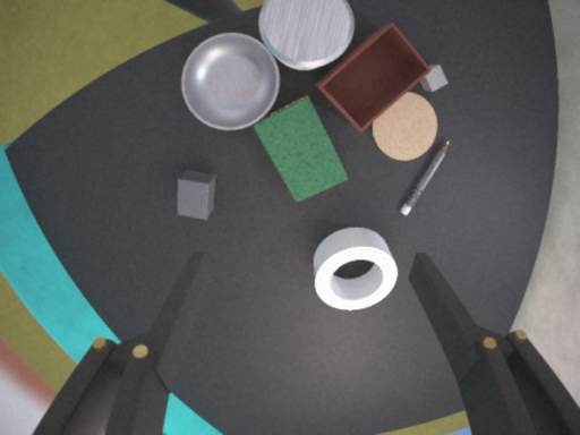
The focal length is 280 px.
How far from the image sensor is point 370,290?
1.294 ft

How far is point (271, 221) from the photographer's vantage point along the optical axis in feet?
1.272

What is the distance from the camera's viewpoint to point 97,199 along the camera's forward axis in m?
0.377

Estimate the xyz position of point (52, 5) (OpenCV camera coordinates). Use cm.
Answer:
(-104.7, -93.7, 67.0)

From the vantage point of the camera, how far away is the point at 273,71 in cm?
27.5

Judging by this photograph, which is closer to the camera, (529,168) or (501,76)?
(501,76)

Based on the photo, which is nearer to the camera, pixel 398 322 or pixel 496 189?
pixel 496 189

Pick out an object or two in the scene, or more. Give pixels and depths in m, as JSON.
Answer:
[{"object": "pen", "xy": [424, 180], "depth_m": 0.342}, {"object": "bowl", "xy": [230, 80], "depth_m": 0.295}, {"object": "coaster", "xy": [406, 128], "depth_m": 0.316}, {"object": "can", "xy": [306, 31], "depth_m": 0.182}, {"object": "tray", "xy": [374, 76], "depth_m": 0.289}, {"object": "sponge", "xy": [300, 148], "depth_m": 0.312}]

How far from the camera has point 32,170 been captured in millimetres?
350

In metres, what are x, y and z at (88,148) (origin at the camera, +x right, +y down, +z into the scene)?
(-0.297, -0.101, 0.337)

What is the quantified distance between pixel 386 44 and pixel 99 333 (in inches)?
29.56

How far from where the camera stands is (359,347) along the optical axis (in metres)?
0.525

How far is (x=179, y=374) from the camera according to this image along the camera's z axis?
61.1 centimetres

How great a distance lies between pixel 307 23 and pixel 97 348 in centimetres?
22.9

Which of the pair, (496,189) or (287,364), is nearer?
(496,189)

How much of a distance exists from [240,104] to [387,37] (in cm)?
18.8

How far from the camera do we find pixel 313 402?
659 millimetres

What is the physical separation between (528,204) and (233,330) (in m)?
0.583
